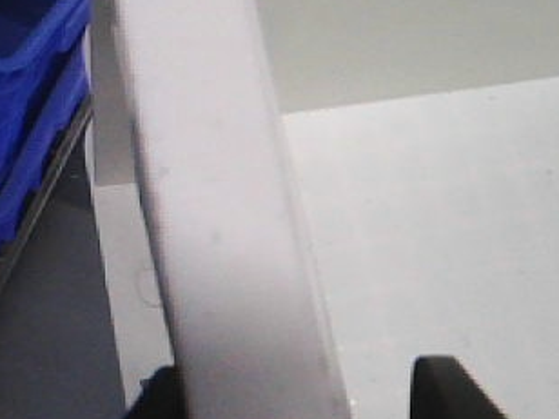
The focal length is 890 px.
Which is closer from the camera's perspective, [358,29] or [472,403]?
[472,403]

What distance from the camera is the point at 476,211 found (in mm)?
345

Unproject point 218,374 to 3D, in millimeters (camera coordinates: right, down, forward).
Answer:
(-6, 17, 94)

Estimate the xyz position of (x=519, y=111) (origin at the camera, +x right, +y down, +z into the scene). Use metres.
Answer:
(0.097, -0.039, 0.360)

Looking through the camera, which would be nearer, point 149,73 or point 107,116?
point 149,73

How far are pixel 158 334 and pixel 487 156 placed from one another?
152mm

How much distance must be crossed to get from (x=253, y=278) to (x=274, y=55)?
230 millimetres

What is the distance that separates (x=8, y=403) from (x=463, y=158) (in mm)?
896

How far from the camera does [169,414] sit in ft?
0.31

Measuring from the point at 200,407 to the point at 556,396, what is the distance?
259 mm

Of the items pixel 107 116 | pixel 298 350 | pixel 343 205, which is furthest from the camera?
pixel 343 205

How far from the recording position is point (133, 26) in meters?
0.11

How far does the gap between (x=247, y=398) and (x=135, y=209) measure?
0.20 meters

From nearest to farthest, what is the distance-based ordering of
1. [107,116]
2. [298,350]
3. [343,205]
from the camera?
[298,350] < [107,116] < [343,205]

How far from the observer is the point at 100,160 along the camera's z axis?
0.961 ft

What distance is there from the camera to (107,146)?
0.933 feet

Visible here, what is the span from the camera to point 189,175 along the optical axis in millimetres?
101

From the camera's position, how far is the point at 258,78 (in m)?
0.11

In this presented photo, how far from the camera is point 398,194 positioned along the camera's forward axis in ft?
1.13

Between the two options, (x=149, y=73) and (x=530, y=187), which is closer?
(x=149, y=73)

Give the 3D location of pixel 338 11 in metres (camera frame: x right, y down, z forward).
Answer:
(0.019, -0.065, 0.295)

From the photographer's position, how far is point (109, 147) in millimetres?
285
